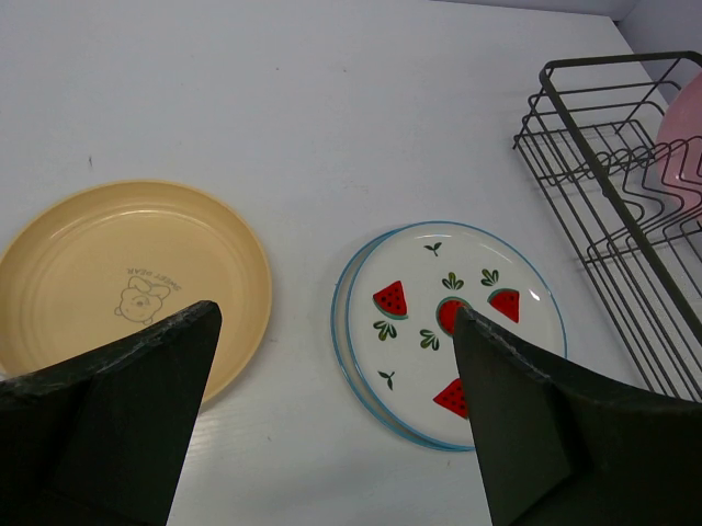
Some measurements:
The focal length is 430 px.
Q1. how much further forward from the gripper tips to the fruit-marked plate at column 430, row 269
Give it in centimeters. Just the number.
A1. 17.2

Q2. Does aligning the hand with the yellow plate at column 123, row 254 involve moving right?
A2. no

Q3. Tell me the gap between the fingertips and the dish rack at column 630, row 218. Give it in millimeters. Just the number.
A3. 359

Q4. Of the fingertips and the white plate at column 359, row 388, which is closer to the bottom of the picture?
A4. the white plate at column 359, row 388

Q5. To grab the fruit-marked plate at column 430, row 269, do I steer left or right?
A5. right

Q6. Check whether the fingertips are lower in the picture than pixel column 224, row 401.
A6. no

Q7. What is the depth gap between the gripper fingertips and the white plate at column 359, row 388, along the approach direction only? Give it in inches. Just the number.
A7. 2.5

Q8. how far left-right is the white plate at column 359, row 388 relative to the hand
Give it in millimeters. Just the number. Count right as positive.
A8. +12

